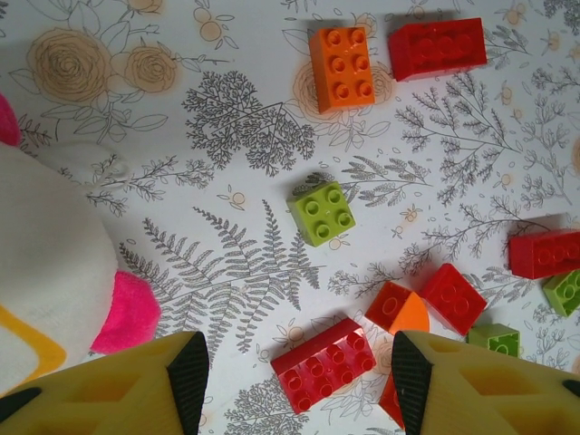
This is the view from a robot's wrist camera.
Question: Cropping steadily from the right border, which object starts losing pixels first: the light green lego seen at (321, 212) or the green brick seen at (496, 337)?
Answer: the green brick

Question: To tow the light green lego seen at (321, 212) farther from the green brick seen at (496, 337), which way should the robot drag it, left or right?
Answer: left

